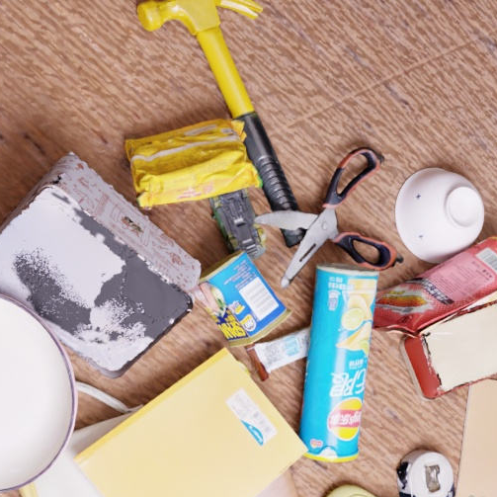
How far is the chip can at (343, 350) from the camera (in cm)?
99.6
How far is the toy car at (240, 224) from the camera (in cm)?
98.8
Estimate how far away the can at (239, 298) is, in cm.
95.6
